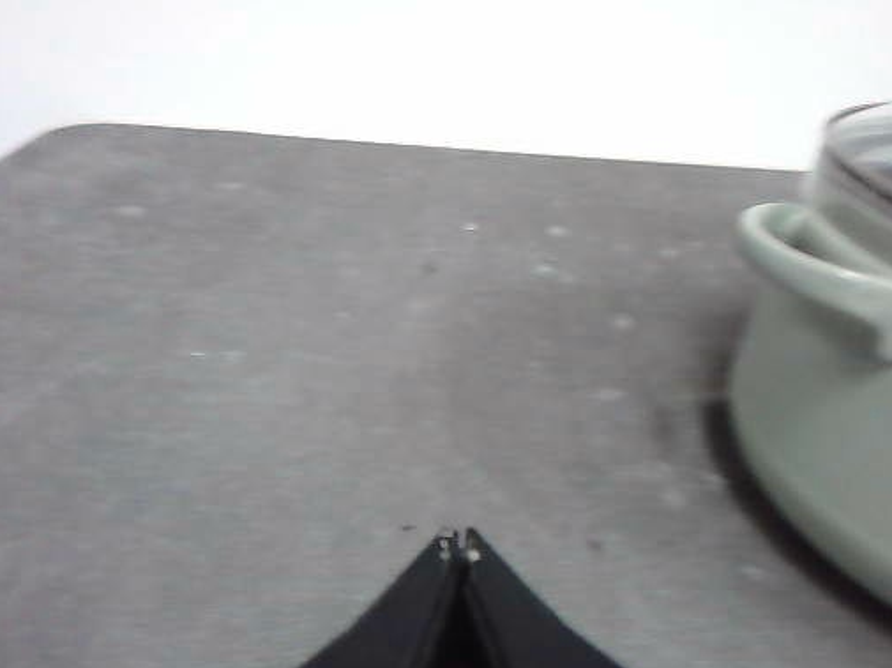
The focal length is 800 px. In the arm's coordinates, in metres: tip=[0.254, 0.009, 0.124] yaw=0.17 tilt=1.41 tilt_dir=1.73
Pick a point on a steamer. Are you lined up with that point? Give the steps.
Steamer: at (887, 412)
Spot straight below the gripper: below the image
Gap right in the image ~ 0.136 m
Gap up in the image ~ 0.113 m
Image right, in the arm's axes = (cos(yaw), sin(yaw)) = (cos(0.17), sin(0.17)) = (0.986, 0.169)
Image up, in the arm's axes = (-sin(yaw), cos(yaw)) = (-0.169, 0.986)
Move = gap right * image right + gap up * image up = 0.136 * (0.986, 0.169) + 0.113 * (-0.169, 0.986) = (0.115, 0.134) m
New position = tip + move = (0.254, 0.009) + (0.115, 0.134) = (0.369, 0.143) m
Distance to move = sqrt(0.115**2 + 0.134**2) = 0.177 m
Lined up (within 0.02 m)? 0.177 >= 0.02, so no
